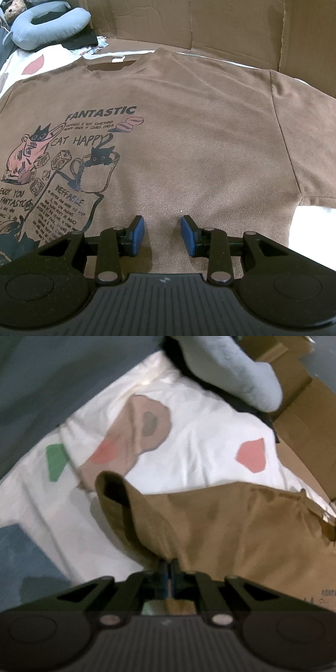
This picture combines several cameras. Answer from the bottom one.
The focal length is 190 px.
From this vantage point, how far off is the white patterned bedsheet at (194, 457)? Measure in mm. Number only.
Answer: 244
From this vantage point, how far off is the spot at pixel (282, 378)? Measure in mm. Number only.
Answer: 306
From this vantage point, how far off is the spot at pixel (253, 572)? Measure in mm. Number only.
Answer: 226
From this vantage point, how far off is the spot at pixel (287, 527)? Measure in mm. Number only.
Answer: 274
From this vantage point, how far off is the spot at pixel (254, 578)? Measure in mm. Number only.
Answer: 221
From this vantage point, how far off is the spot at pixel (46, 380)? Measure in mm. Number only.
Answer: 155
